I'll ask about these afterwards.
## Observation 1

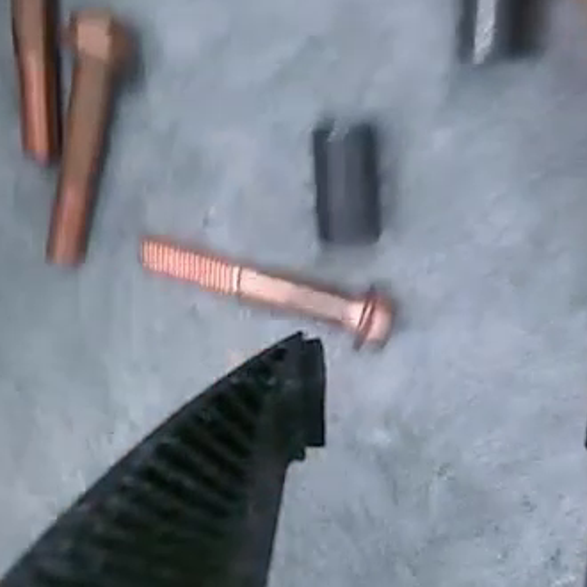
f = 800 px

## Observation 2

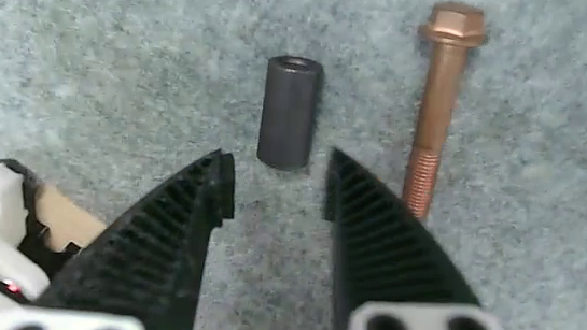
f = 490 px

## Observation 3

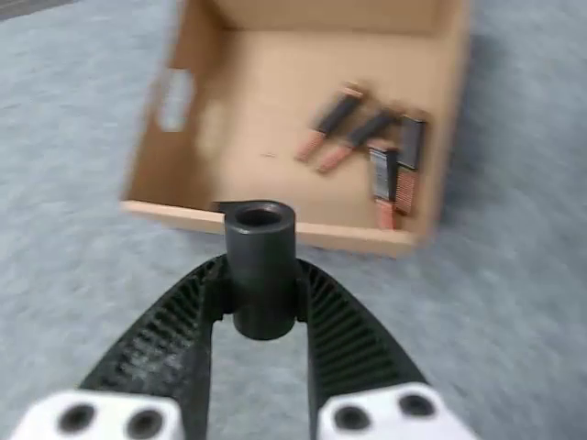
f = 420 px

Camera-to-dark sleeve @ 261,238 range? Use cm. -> Roughly 11.2 cm.
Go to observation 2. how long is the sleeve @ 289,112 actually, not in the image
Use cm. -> Roughly 3.8 cm.
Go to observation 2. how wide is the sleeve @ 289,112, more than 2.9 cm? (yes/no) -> No.
